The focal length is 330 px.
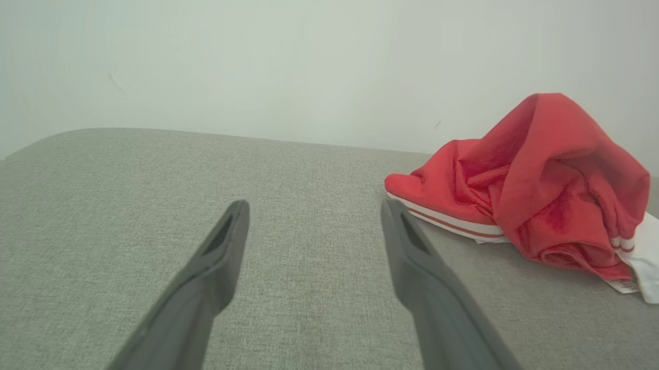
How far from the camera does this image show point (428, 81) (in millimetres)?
602

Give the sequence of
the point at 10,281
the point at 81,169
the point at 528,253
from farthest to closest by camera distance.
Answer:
the point at 81,169 → the point at 528,253 → the point at 10,281

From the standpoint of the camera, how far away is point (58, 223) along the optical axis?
251mm

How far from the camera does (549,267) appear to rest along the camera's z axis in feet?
0.900

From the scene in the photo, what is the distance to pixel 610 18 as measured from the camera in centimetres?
57.6

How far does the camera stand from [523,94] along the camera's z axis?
62.4 centimetres

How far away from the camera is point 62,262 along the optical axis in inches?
8.57

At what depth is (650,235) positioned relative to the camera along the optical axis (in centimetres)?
26.9

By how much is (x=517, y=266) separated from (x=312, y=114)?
1.427 ft

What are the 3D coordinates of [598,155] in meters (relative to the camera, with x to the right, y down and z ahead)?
(0.192, -0.021, 0.239)

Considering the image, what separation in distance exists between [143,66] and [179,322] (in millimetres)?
611

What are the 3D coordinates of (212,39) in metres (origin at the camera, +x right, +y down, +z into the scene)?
(-0.195, -0.242, 0.542)

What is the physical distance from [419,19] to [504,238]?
0.420 m

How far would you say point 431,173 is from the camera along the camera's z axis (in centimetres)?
30.8

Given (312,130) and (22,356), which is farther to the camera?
(312,130)

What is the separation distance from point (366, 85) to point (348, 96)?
3.8 cm

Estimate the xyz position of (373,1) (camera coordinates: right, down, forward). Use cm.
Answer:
(6.9, -29.4, 53.8)

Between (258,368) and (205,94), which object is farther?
(205,94)

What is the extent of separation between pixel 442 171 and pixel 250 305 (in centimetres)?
20.5

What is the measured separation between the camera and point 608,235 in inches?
9.91

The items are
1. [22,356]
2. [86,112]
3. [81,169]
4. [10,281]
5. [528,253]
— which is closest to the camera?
[22,356]

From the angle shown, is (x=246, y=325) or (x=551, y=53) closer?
(x=246, y=325)

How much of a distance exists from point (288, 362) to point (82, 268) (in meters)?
0.160
